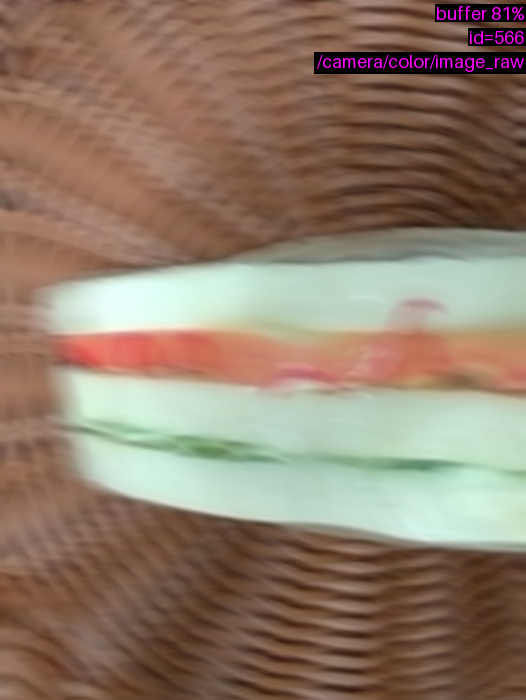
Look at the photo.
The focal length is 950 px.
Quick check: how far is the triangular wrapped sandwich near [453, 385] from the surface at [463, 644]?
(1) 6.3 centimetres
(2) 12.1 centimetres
2

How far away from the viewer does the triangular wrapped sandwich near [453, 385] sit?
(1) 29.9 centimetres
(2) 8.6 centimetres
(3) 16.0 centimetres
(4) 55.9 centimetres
3

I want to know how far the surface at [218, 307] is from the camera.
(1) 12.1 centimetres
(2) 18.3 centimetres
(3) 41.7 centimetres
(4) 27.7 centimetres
2

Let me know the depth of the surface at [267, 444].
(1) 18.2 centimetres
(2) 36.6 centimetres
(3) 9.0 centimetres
1

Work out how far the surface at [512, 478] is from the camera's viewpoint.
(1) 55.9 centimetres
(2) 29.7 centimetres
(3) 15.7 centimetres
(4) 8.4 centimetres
3

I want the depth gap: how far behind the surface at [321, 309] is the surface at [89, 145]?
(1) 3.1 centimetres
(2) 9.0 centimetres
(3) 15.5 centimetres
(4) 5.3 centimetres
4

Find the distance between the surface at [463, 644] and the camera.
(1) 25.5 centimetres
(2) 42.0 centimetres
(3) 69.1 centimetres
1

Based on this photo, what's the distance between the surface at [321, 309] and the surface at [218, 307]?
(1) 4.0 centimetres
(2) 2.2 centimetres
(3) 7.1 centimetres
2

